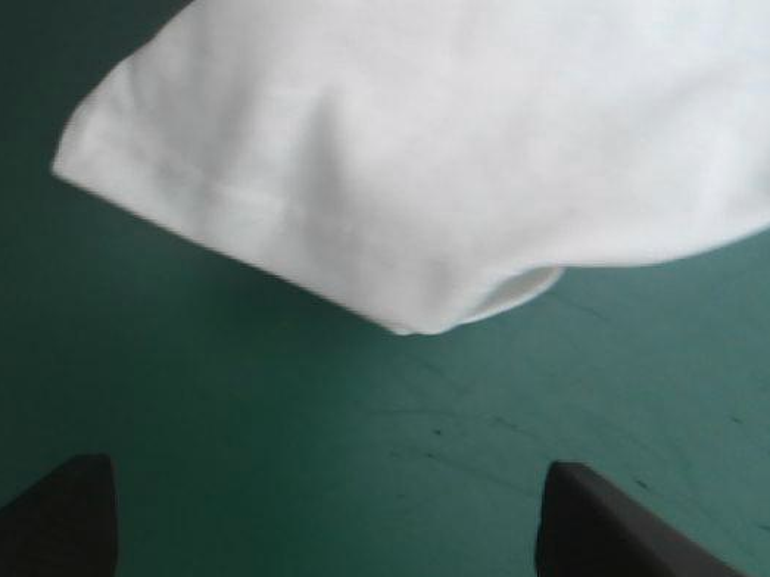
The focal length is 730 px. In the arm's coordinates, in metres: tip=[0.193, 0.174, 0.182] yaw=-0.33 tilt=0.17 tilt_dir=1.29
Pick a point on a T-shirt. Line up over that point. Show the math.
T-shirt: at (440, 161)
Spot straight below the gripper: (327, 358)
Offset right in the picture ≈ 0.031 m
Offset up in the picture ≈ 0.060 m
Picture right, in the arm's axes = (cos(yaw), sin(yaw)) = (cos(-0.33), sin(-0.33)) = (0.946, -0.324)
Picture up, in the arm's axes = (-sin(yaw), cos(yaw)) = (0.324, 0.946)
Move = offset right × picture right + offset up × picture up = 0.031 × (0.946, -0.324) + 0.060 × (0.324, 0.946) = (0.049, 0.047) m
Target = tip + move = (0.193, 0.174) + (0.049, 0.047) = (0.242, 0.221) m
Distance to move = √(0.049² + 0.047²) = 0.068 m
Already lined up (within 0.02 m)? 0.068 ≥ 0.02, so no
